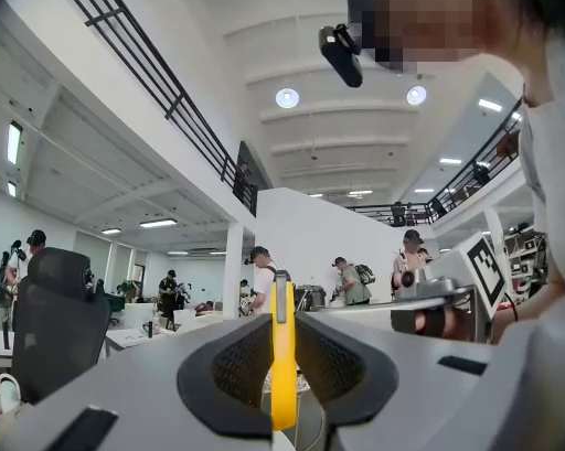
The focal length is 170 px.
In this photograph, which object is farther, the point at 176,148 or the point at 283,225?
the point at 283,225

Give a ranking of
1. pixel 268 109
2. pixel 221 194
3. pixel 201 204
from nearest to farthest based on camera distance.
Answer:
pixel 221 194 → pixel 201 204 → pixel 268 109

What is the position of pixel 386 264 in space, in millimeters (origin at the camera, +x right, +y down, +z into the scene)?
(2281, 827, 3217)

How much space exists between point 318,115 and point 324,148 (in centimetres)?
132.4

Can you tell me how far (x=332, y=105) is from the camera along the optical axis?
436.2 centimetres

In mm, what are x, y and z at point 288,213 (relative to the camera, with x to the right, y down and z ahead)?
(152, -309, 4157)

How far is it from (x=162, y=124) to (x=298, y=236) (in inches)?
128.52

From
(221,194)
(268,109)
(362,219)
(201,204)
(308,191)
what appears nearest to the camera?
(221,194)

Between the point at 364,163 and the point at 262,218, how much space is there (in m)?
5.16

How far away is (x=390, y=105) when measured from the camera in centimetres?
411.3

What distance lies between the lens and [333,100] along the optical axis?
4.31 meters

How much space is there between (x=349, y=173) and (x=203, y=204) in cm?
628.1

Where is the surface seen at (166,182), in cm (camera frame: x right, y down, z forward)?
(-175.2, -66.7, 218.6)

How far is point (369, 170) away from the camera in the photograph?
675.7 cm

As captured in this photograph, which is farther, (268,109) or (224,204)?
(268,109)

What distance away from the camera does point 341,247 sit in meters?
3.57

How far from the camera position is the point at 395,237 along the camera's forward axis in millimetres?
3408

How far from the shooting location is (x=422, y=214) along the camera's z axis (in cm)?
506.4

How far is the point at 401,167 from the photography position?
248.07 inches

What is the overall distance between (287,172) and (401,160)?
5.02 metres

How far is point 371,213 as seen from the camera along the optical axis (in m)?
6.05

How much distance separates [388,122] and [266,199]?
16.543 feet
